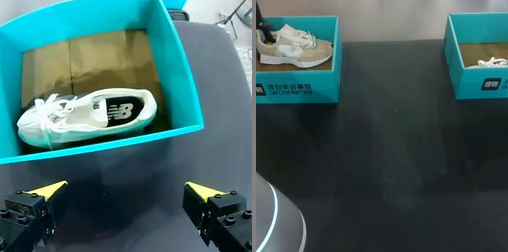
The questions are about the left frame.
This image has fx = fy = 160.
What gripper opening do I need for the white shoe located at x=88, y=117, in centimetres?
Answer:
My estimate is 8 centimetres.
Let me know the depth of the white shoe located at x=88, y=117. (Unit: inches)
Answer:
Roughly 10 inches.
